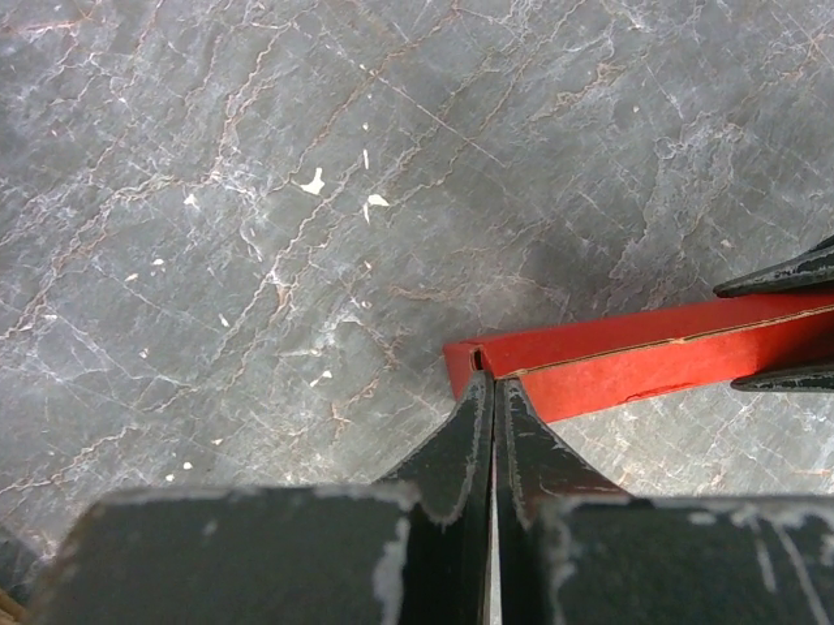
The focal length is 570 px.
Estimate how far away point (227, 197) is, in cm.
21.6
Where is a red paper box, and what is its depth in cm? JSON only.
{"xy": [592, 365], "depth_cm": 15.9}
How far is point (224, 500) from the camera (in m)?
0.03
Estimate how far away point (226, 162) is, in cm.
21.6
